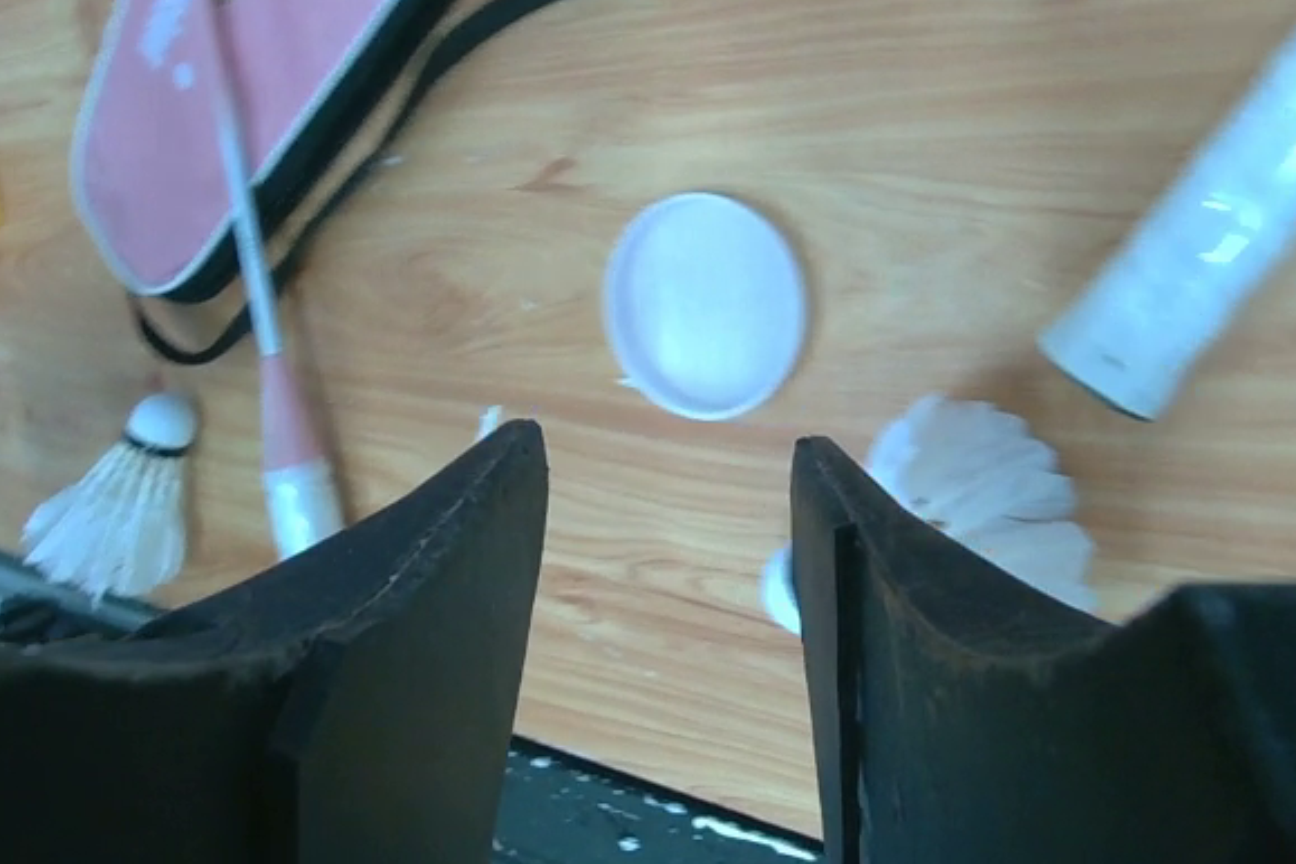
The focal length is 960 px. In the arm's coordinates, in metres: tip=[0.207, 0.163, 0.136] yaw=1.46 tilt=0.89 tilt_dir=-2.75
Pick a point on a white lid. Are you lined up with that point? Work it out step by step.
White lid: pixel (706, 305)
Where the gripper would land if lowered straight down: (922, 343)
Offset right in the image ≈ -0.065 m
Offset up in the image ≈ 0.007 m
Image right, in the arm's axes = (cos(yaw), sin(yaw)) = (cos(1.46), sin(1.46)) = (0.111, 0.994)
Image up, in the arm's axes = (-sin(yaw), cos(yaw)) = (-0.994, 0.111)
Move = offset right × image right + offset up × image up = -0.065 × (0.111, 0.994) + 0.007 × (-0.994, 0.111) = (-0.014, -0.064) m
New position = tip + move = (0.207, 0.163) + (-0.014, -0.064) = (0.193, 0.099) m
Length of the move = √((-0.014)² + (-0.064)²) = 0.066 m
Lined up (within 0.02 m)? 0.066 ≥ 0.02, so no
